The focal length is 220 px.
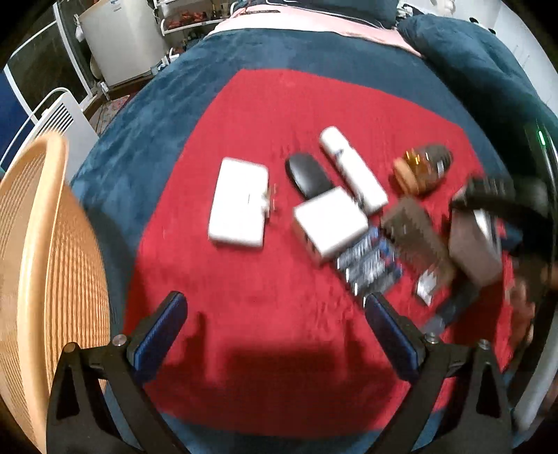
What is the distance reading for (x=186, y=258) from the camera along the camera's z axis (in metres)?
0.147

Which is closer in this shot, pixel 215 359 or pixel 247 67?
pixel 215 359

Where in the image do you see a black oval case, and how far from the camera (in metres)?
(307, 175), 0.180 metres

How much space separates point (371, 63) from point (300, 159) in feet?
1.351

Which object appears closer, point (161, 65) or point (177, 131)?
point (177, 131)

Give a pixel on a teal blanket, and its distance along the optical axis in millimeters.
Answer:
(146,140), 195 millimeters

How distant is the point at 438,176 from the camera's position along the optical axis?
171 mm

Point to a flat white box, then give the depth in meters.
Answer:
[241, 203], 0.160 meters

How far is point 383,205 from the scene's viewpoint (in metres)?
0.175

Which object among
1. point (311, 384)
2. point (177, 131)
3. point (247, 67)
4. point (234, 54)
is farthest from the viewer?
point (234, 54)

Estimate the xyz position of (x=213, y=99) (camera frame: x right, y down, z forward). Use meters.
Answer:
(-0.083, -0.173, 0.228)

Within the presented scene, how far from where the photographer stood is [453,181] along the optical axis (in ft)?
0.697

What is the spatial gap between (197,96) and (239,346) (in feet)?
0.953

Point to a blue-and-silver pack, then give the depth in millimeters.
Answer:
(370, 265), 154 millimeters

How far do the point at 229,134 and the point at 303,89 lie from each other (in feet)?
0.461

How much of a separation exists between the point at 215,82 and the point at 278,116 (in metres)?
0.134

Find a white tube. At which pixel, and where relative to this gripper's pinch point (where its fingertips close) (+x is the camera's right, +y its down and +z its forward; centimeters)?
[352,168], offset (6.8, -9.5, 5.1)

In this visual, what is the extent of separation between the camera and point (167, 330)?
82 millimetres

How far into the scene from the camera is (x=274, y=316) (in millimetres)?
139

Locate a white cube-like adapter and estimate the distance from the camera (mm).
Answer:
(330,224), 149 mm

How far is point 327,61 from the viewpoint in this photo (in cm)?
31.5

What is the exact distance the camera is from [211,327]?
130 millimetres

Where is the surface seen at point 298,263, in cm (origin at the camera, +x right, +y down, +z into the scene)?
(1.5, 2.2, 15.7)
